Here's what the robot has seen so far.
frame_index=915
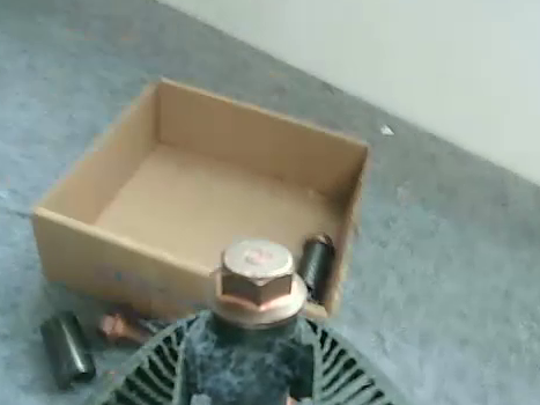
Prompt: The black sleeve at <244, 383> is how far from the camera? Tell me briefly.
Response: I'd estimate 4.1 inches.

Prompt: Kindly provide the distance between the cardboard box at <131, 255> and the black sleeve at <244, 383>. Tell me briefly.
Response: Around 6.5 inches, point to point.

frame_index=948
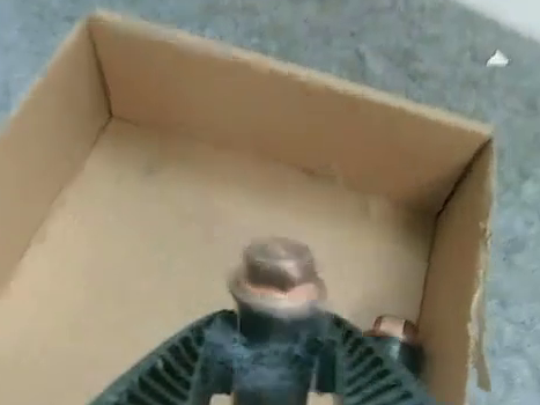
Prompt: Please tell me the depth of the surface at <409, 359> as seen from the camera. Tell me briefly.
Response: Close to 6.7 inches.

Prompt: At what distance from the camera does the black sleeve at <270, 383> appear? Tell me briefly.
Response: Approximately 4.2 inches.

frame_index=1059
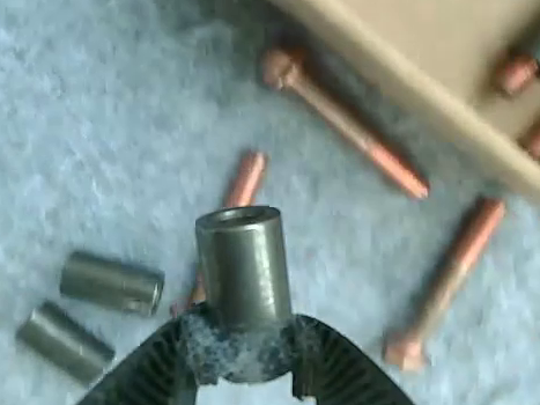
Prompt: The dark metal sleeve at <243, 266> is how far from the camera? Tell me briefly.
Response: 4.2 inches from the camera.

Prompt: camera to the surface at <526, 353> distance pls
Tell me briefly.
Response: The depth is 8.2 inches.

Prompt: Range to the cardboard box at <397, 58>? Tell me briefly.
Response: Maybe 5.0 inches.

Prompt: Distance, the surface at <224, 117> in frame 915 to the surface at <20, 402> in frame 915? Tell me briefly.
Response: Close to 8.5 inches.

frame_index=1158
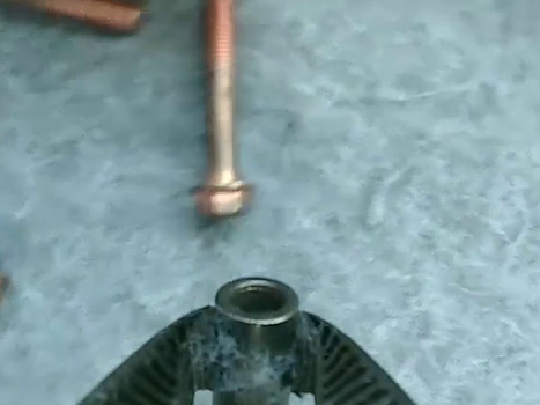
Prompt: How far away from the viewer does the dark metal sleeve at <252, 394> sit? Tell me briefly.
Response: 4.2 inches from the camera.

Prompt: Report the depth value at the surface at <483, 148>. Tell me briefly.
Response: About 6.9 inches.

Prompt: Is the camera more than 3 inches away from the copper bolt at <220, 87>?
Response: yes

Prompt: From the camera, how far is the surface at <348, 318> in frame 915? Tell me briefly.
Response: Depth: 12.2 inches.

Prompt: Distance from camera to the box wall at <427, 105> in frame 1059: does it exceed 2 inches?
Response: yes

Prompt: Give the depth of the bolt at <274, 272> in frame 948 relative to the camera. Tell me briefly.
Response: The camera is 4.1 inches from the bolt at <274, 272> in frame 948.

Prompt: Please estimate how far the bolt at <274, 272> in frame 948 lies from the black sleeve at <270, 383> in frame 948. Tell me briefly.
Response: The distance is about 0.9 inches.

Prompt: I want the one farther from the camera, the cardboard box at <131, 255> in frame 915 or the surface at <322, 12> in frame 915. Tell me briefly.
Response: The surface at <322, 12> in frame 915 lies farther out.

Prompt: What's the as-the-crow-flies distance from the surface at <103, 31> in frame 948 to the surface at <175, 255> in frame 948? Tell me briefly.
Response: ~3.5 inches

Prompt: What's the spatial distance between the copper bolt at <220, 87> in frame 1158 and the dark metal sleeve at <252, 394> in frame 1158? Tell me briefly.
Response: Roughly 3.9 inches in a straight line.

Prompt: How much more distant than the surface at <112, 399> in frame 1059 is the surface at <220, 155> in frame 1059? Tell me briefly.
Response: Around 3.9 inches, I think.

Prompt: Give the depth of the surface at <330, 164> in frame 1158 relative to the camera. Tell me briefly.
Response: It's roughly 6.9 inches from the lens.

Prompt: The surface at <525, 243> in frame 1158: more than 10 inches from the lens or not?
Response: no

